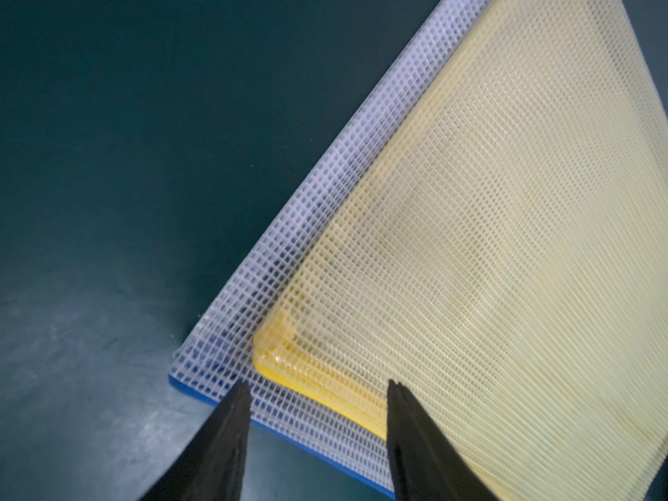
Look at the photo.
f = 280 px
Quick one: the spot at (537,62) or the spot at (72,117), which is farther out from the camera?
The spot at (537,62)
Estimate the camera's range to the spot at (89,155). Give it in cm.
8.6 centimeters
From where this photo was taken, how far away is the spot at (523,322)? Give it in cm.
15.7 centimeters
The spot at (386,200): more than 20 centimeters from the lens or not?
No
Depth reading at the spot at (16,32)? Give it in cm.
7.6 centimeters
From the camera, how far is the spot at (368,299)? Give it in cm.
12.5 centimeters
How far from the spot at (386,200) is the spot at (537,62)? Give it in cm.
10.1 centimeters
